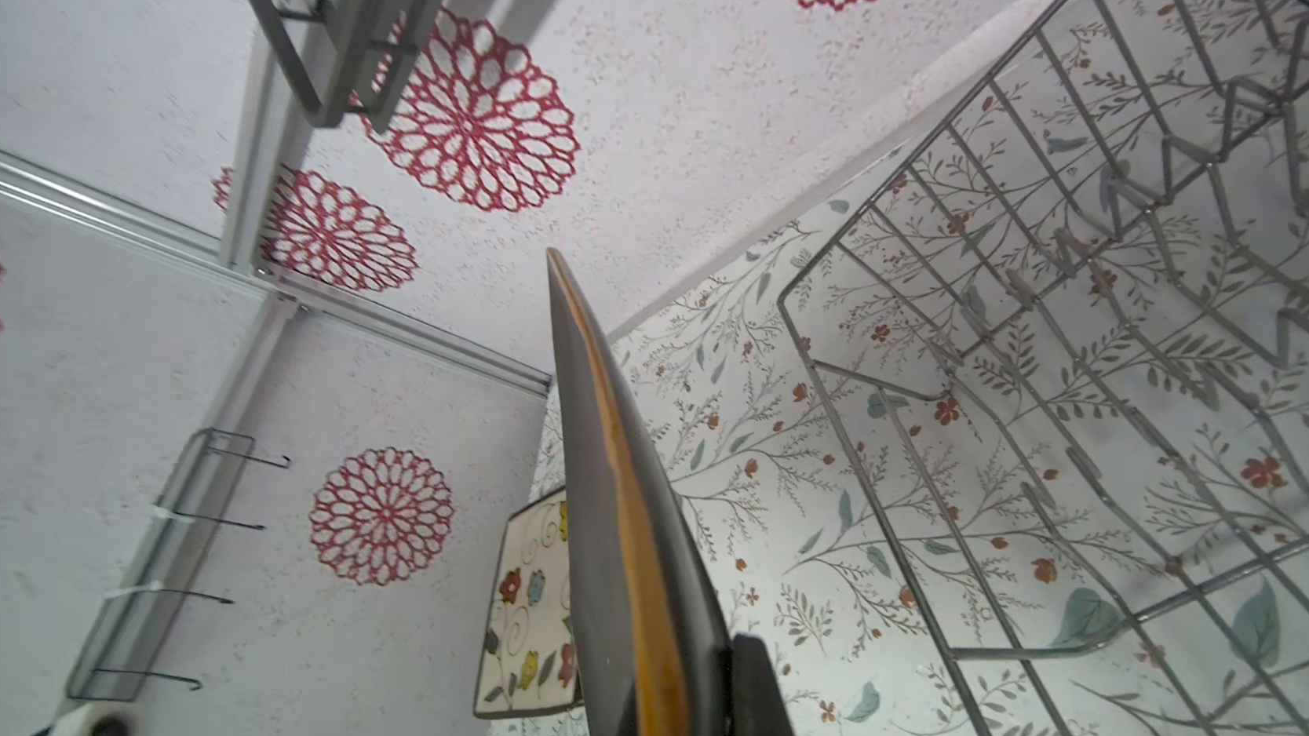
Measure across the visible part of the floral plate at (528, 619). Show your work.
True size ≈ 23.2 cm
Edge pixels: (513, 514), (529, 715)
Size in the image = sqrt((529 - 513)^2 + (715 - 514)^2) = 202 px
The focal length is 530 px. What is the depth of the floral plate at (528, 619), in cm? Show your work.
Depth = focal length * true size / size in the image = 530 * 23.2 / 202 = 60.9 cm
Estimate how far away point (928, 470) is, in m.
0.34
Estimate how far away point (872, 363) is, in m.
0.40
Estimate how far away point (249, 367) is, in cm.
63.9
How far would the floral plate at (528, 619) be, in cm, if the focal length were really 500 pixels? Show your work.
Depth = focal length * true size / size in the image = 500 * 23.2 / 202 = 57.4 cm
